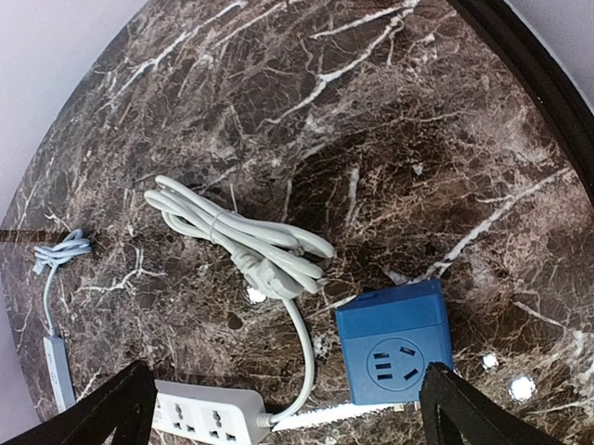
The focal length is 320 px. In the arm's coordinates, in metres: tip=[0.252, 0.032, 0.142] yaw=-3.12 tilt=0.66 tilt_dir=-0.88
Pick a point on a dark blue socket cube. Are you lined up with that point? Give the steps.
Dark blue socket cube: at (393, 329)
Where the gripper would land if lowered vertically: (351, 326)
Gap right in the picture ≈ 0.023 m
Gap up in the picture ≈ 0.000 m
Picture right, in the arm's axes = (cos(yaw), sin(yaw)) = (cos(-3.12), sin(-3.12)) = (-1.000, -0.022)
Picture up, in the arm's axes = (-sin(yaw), cos(yaw)) = (0.022, -1.000)
Move = gap right * picture right + gap up * picture up = 0.023 * (-1.000, -0.022) + 0.000 * (0.022, -1.000) = (-0.023, -0.001) m
New position = tip + move = (0.252, 0.032) + (-0.023, -0.001) = (0.229, 0.031) m
Length of the move = sqrt((-0.023)^2 + (-0.001)^2) = 0.023 m
Lined up (within 0.02 m)? 0.023 >= 0.02, so no
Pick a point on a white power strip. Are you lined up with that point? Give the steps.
White power strip: at (207, 414)
Where the gripper would land if lowered vertically: (351, 326)
Gap right in the picture ≈ -0.133 m
Gap up in the picture ≈ -0.109 m
Picture right, in the arm's axes = (cos(yaw), sin(yaw)) = (cos(-3.12), sin(-3.12)) = (-1.000, -0.022)
Picture up, in the arm's axes = (-sin(yaw), cos(yaw)) = (0.022, -1.000)
Move = gap right * picture right + gap up * picture up = -0.133 * (-1.000, -0.022) + (-0.109) * (0.022, -1.000) = (0.131, 0.112) m
New position = tip + move = (0.252, 0.032) + (0.131, 0.112) = (0.383, 0.144) m
Length of the move = sqrt(0.131^2 + 0.112^2) = 0.172 m
Lined up (within 0.02 m)? 0.172 >= 0.02, so no
